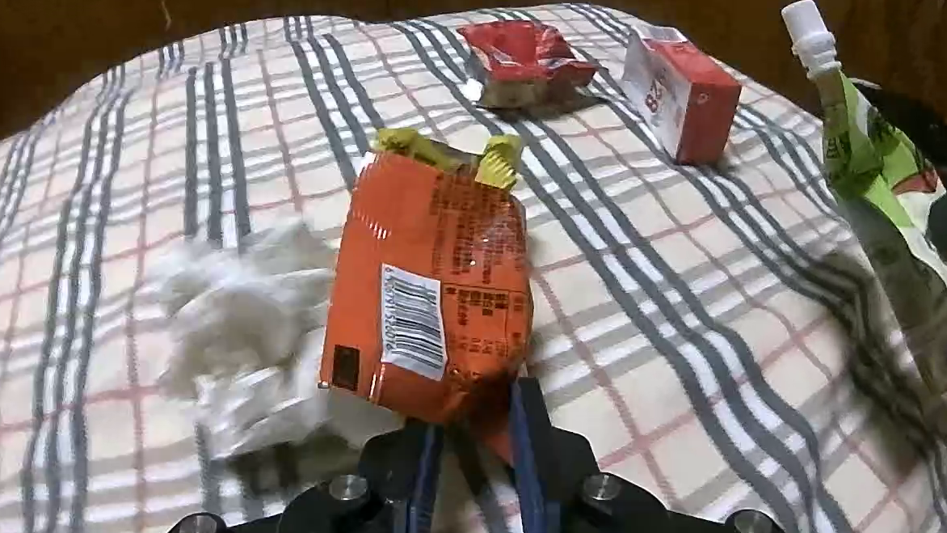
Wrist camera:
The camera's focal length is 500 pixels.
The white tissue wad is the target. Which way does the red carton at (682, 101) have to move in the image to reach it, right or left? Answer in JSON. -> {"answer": "left"}
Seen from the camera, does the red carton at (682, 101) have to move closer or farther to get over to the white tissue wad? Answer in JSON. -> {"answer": "closer"}
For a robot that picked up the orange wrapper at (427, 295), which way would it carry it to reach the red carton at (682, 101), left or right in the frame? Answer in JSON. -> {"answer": "right"}
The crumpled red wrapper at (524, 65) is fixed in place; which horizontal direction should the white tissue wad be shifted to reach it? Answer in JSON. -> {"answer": "right"}
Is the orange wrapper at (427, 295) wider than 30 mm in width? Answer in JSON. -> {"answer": true}
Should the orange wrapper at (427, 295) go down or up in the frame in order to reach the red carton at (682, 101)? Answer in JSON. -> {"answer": "up"}
